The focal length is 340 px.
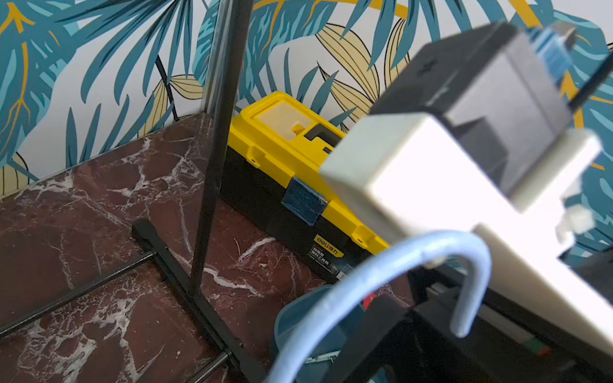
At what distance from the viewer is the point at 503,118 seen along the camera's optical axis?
74 mm

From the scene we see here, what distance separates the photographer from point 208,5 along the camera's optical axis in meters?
0.686

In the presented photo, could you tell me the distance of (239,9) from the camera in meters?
0.243

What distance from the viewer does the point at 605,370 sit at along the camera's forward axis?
0.097 metres

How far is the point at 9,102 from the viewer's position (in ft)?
1.443

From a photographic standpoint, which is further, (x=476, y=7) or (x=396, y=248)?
(x=476, y=7)

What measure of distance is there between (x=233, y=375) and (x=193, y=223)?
0.253 m

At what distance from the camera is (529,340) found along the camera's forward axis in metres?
0.113

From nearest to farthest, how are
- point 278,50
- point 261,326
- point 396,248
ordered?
point 396,248 < point 261,326 < point 278,50

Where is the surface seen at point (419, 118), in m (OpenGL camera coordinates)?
(0.022, 0.014, -0.074)

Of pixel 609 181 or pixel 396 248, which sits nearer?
pixel 396 248

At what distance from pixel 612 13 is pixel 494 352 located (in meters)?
0.540

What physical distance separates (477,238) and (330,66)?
644 mm

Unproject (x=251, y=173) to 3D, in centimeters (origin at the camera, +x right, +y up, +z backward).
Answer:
(-9.6, 2.8, -57.6)

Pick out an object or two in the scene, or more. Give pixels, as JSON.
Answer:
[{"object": "light blue hanger", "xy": [443, 241]}]

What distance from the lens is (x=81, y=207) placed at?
0.522 m

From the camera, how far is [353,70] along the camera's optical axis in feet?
2.166

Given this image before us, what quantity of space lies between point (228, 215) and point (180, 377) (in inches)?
11.30
